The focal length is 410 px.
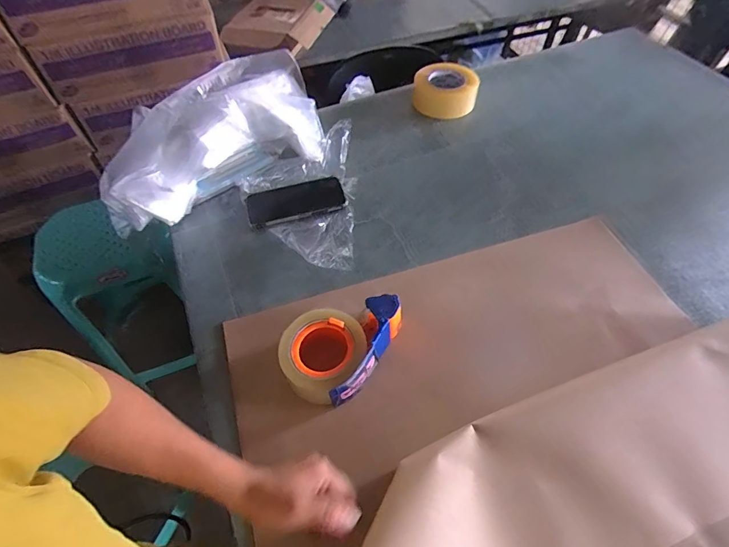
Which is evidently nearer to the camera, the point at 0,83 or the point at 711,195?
the point at 711,195

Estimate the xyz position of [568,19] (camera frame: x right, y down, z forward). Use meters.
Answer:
(1.135, -1.415, 2.283)

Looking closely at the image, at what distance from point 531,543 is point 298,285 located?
0.420 m

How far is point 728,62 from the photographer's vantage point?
5.851ft

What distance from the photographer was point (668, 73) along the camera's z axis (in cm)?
98.8

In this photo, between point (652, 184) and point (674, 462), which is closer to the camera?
point (674, 462)

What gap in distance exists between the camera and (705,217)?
67.7 cm

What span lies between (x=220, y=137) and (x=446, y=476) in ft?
2.024

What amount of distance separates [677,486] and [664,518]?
35 millimetres

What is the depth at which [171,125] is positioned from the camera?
0.692 meters

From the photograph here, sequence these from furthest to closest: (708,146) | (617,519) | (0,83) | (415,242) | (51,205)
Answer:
1. (51,205)
2. (0,83)
3. (708,146)
4. (415,242)
5. (617,519)

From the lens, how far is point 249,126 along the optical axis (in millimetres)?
732

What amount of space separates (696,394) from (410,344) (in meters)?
0.314

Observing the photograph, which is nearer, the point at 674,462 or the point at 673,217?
the point at 674,462

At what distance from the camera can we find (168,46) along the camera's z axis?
1126 mm

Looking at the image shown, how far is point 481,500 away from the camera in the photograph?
37.7cm

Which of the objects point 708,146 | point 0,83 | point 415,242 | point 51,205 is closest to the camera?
point 415,242

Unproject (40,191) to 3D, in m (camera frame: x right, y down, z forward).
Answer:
(-0.996, -0.251, 1.259)

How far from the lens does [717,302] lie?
59.0cm

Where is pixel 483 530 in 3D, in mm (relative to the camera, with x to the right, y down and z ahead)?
(105, 228, 363)

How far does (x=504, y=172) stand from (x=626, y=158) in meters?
0.240

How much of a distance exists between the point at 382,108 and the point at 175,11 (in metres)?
0.668

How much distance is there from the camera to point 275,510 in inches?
14.02
